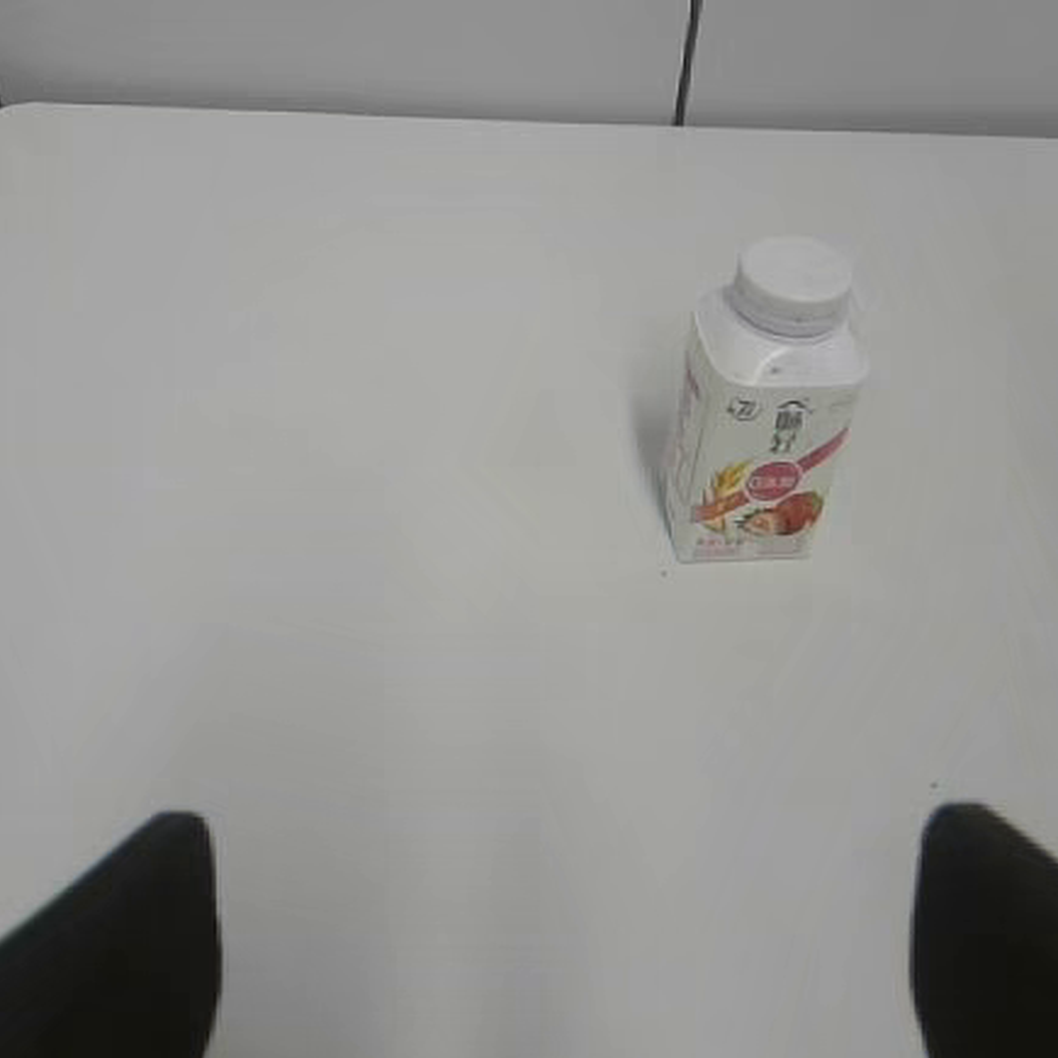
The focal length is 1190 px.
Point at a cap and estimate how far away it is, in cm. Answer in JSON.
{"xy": [791, 290], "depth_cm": 34.8}
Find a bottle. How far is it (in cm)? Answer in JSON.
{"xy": [774, 358], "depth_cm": 35.9}
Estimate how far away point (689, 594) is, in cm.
43.3
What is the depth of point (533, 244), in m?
0.58
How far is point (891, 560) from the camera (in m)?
0.45
